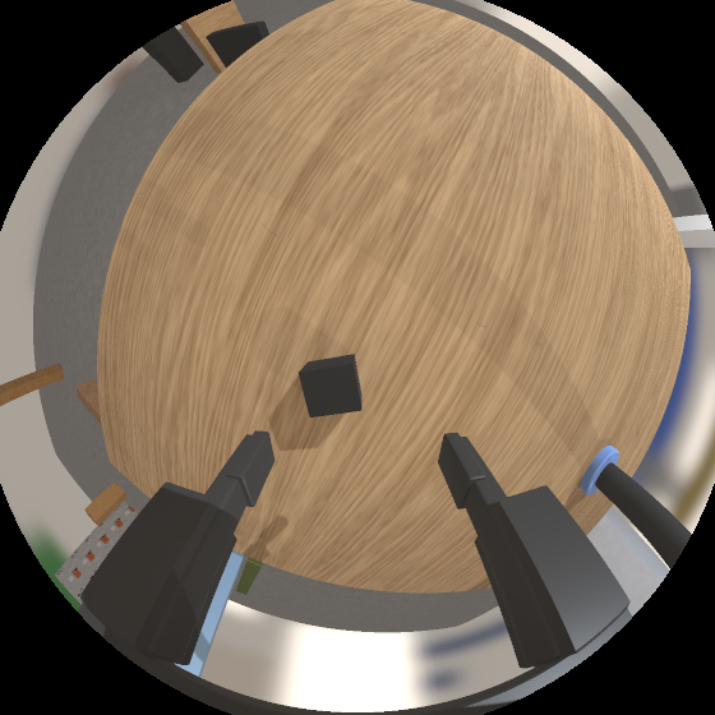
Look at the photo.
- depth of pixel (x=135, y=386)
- Roughly 7.2 in.
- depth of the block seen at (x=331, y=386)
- Roughly 5.8 in.
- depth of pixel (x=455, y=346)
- Roughly 6.8 in.
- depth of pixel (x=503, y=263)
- Roughly 6.2 in.
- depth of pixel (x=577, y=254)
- Roughly 5.9 in.
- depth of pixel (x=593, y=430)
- Roughly 7.7 in.
